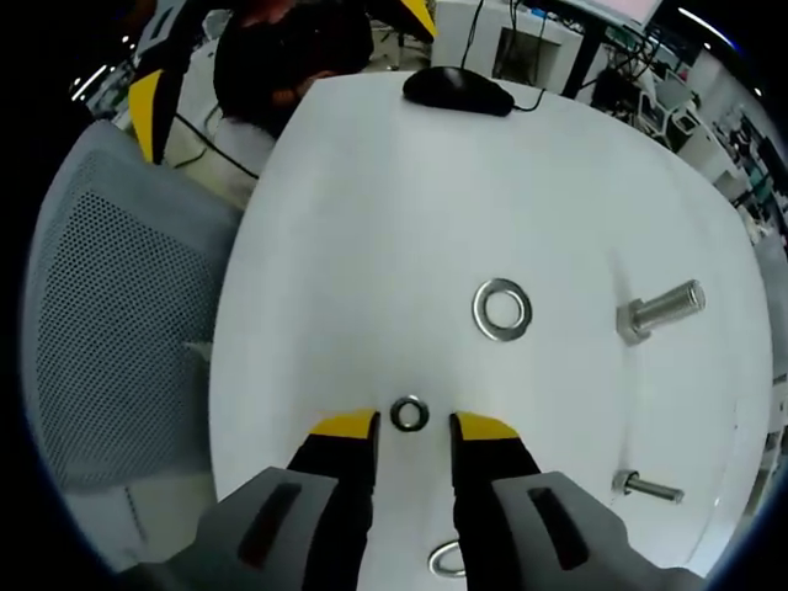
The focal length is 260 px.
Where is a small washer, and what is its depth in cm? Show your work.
Position in the image: (409, 415)
Edge pixels: (390, 413), (429, 413)
Size in pixels = 429 - 390 = 39 px
Real size ≈ 1.9 cm
Distance = focal length * real size / size in pixels = 260 * 1.9 / 39 = 12.7 cm
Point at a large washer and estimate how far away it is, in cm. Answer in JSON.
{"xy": [504, 309], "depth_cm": 13.6}
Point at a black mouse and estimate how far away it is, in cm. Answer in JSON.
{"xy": [458, 90], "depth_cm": 17.9}
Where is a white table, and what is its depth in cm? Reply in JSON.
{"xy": [371, 222], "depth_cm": 15.5}
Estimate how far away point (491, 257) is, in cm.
14.6
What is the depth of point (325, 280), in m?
0.144
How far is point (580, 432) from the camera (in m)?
0.112
